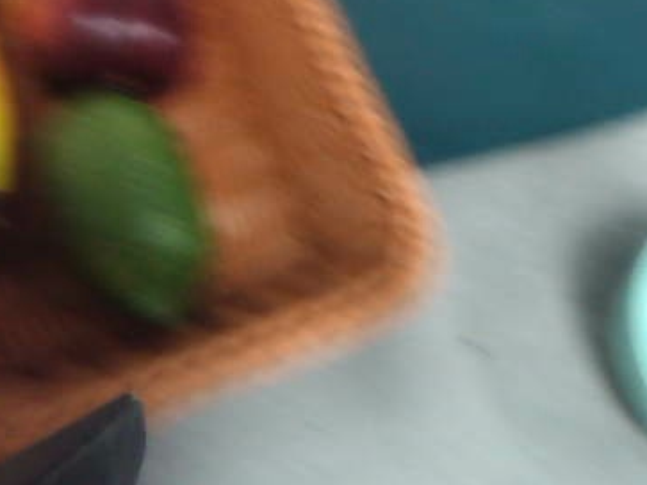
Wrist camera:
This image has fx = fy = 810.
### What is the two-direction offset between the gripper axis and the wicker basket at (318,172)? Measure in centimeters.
Left 5.5 cm, down 3.0 cm

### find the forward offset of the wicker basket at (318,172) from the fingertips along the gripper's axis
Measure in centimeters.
22.1 cm

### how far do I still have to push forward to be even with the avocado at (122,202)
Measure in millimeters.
158 mm

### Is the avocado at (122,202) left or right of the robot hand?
Left

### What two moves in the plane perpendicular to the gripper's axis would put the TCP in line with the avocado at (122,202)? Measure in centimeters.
Left 11.2 cm, down 2.1 cm

